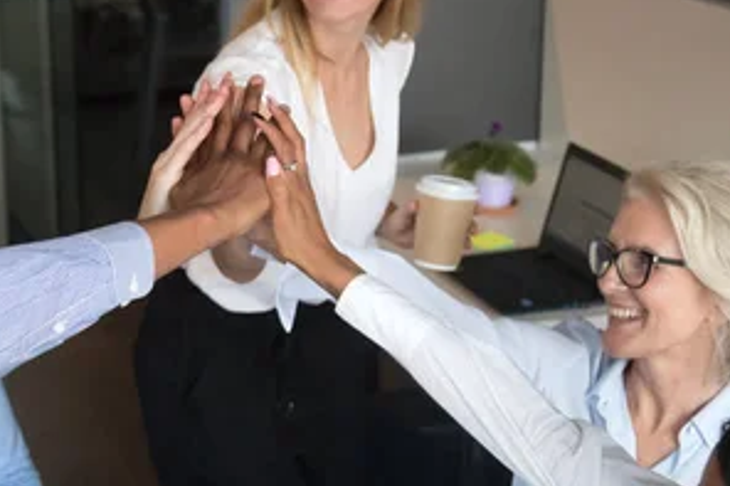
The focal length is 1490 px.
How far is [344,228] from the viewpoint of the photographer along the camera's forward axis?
2.37m

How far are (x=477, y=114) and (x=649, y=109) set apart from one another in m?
0.47

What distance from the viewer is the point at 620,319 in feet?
6.23

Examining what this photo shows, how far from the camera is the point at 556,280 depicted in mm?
2836

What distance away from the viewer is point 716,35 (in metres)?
3.14

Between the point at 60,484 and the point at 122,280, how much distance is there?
2.26m

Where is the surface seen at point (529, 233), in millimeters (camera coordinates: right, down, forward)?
(342, -21, 3166)

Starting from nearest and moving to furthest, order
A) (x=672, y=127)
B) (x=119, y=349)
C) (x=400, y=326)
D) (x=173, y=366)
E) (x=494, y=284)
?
(x=400, y=326) → (x=173, y=366) → (x=494, y=284) → (x=672, y=127) → (x=119, y=349)

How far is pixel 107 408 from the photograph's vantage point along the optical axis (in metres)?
4.02

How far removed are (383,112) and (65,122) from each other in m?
2.37

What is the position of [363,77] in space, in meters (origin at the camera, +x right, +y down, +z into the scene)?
(0.00, -0.27, 2.45)

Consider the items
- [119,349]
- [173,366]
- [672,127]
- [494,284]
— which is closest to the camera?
[173,366]

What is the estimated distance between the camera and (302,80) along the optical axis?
2.26 metres

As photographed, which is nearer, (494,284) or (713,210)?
(713,210)

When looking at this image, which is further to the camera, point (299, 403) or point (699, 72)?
point (699, 72)

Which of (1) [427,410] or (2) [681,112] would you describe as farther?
(2) [681,112]

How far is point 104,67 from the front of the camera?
4.61 meters

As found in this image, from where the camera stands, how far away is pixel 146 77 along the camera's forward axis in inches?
184

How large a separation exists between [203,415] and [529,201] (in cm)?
133

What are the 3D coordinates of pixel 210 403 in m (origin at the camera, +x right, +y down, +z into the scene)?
(-0.23, 0.24, 2.25)

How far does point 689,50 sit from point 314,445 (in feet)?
4.43

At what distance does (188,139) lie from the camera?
6.09 feet

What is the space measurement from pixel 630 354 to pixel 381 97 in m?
0.74
